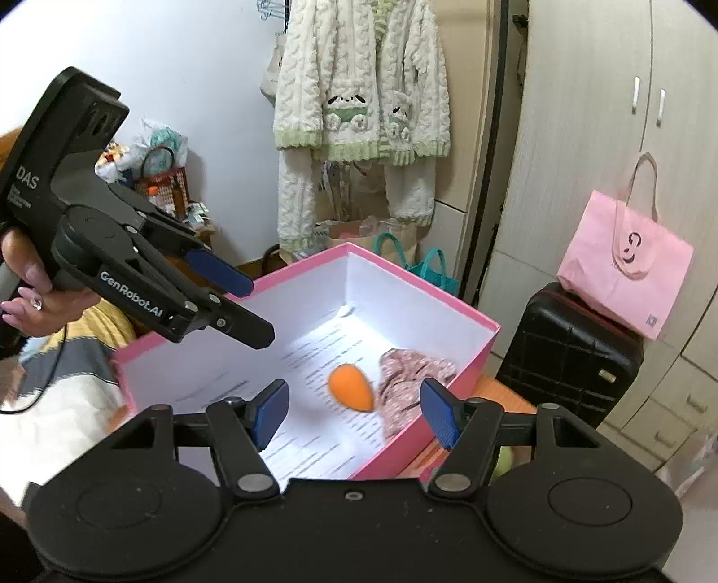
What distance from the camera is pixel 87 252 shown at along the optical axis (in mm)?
109

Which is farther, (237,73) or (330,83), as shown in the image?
(237,73)

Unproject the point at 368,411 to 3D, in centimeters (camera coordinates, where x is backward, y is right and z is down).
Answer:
(-34.0, 1.6, 10.5)

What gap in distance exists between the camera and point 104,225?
130mm

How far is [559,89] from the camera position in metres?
0.605

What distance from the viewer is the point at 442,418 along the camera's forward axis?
0.373 feet

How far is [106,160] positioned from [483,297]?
1.386 metres

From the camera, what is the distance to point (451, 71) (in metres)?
0.867

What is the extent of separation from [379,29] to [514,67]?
0.519 meters

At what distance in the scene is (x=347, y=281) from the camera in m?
0.431

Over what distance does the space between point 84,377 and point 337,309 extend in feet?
2.237

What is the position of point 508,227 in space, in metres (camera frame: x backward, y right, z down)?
(-0.920, 0.474, -0.257)

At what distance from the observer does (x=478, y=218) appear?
0.774 metres

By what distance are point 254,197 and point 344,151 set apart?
2.481ft

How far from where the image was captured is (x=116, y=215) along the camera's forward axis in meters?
0.153

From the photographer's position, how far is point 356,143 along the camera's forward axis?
849 mm

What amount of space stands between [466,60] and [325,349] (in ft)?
3.415

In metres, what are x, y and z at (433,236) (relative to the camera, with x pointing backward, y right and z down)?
(-1.293, 0.321, -0.302)

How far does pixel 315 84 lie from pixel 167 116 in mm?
734

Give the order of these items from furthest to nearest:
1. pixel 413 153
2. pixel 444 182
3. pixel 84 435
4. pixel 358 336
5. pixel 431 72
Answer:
pixel 444 182 > pixel 413 153 > pixel 431 72 > pixel 84 435 > pixel 358 336

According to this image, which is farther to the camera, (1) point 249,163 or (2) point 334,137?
(1) point 249,163

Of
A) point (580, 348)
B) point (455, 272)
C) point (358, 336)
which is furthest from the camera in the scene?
point (455, 272)

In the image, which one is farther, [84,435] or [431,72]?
[431,72]
